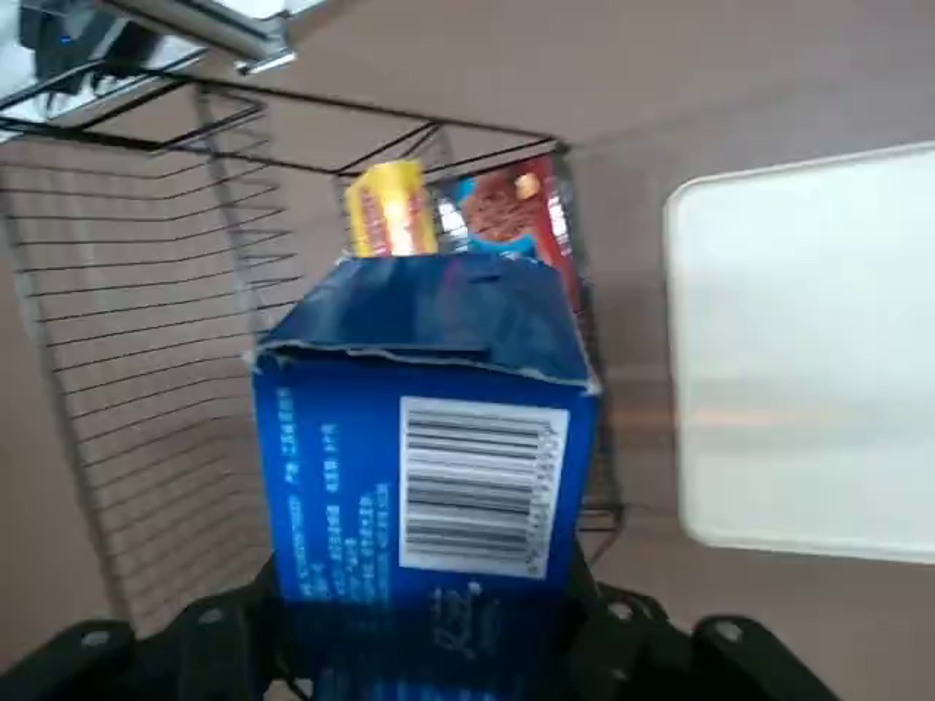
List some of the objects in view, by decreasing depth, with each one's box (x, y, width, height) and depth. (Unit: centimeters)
- black wire basket: [0, 63, 586, 572], 83.5 cm
- white plastic tray: [666, 145, 269, 417], 53.4 cm
- yellow snack package: [345, 161, 93, 96], 43.3 cm

